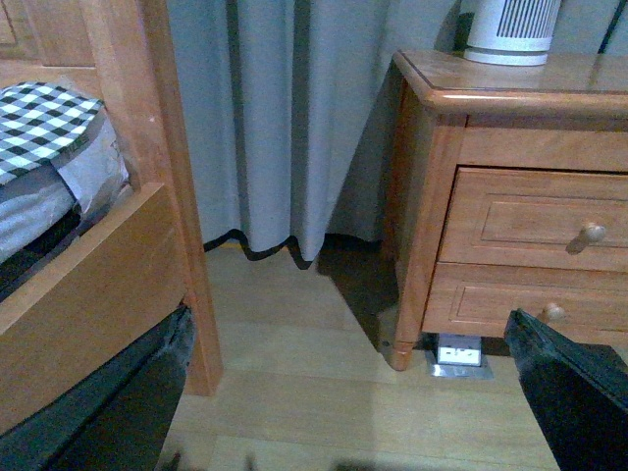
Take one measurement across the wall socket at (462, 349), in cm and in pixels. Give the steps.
Physical size: about 8.0 cm
Endpoints: (437, 348), (480, 351)
Size in pixels = sqrt((480 - 437)^2 + (351 - 348)^2) = 43 px
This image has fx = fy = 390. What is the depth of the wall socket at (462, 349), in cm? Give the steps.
Distance = focal length * physical size / size in pixels = 390 * 8.0 / 43 = 72.6 cm
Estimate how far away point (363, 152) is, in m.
0.867
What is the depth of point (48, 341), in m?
0.287
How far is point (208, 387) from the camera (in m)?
0.648
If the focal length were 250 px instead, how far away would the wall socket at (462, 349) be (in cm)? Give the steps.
Distance = focal length * physical size / size in pixels = 250 * 8.0 / 43 = 46.5 cm
